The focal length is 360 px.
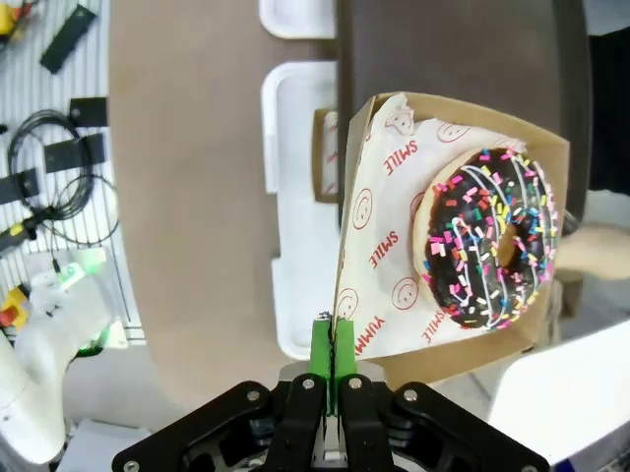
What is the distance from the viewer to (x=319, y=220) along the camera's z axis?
533 mm

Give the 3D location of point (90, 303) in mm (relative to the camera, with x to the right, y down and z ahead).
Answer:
(-454, 120, 610)

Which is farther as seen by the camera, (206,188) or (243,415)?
(206,188)

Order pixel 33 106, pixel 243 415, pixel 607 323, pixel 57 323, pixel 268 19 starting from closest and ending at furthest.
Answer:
pixel 243 415, pixel 268 19, pixel 57 323, pixel 33 106, pixel 607 323

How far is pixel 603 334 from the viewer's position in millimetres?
735

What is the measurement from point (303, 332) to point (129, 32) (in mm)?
562

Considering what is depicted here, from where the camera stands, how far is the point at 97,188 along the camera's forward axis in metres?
0.619

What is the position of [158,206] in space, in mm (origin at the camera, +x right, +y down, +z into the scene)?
(-239, -56, 506)

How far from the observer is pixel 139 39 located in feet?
1.401

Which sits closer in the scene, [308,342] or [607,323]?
[308,342]

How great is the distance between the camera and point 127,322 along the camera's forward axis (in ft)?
2.323

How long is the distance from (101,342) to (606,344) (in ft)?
4.356

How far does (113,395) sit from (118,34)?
182.0 cm

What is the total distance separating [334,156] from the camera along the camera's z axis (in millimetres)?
507

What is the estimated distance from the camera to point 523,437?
31.70 inches

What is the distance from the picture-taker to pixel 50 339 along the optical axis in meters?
0.462

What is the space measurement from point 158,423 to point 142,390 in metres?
0.237
